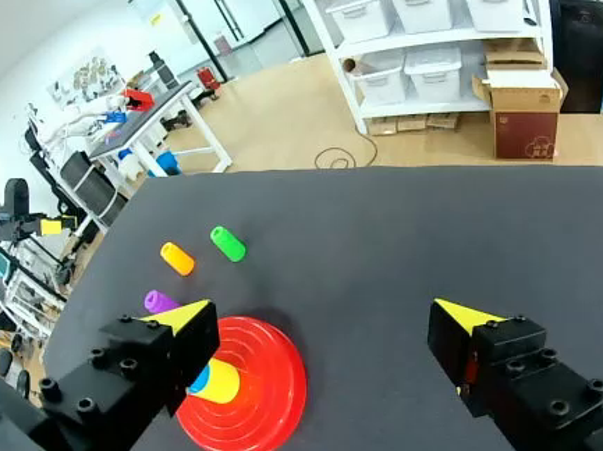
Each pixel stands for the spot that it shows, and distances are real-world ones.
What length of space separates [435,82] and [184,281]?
1576mm

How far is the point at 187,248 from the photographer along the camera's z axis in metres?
0.514

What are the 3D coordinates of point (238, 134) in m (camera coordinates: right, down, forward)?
(-0.595, -0.835, 2.610)

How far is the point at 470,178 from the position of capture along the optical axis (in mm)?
334

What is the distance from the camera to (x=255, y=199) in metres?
0.512

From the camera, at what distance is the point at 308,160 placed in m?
1.870

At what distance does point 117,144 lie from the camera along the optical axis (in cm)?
151.8

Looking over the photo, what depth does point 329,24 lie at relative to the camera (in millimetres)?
1469

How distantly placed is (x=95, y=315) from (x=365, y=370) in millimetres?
598

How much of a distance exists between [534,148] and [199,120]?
7.350ft

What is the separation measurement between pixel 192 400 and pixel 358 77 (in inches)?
68.04

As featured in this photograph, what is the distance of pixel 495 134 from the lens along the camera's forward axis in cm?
114.6

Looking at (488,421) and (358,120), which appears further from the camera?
(358,120)

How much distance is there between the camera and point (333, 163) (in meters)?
1.745

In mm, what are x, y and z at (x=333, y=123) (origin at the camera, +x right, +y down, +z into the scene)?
(225, -742, 2042)

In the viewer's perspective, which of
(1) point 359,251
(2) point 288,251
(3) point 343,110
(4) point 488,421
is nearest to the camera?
(4) point 488,421

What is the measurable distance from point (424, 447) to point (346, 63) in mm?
1814

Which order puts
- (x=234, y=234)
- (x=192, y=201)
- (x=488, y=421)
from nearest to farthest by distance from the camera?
1. (x=488, y=421)
2. (x=234, y=234)
3. (x=192, y=201)

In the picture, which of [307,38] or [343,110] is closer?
[343,110]

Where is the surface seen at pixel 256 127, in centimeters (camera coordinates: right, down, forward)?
(-41.5, -87.8, 254.5)

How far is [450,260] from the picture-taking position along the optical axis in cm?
28.5

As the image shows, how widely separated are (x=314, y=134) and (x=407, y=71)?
0.837 meters

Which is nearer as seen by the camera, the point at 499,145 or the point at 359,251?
the point at 359,251
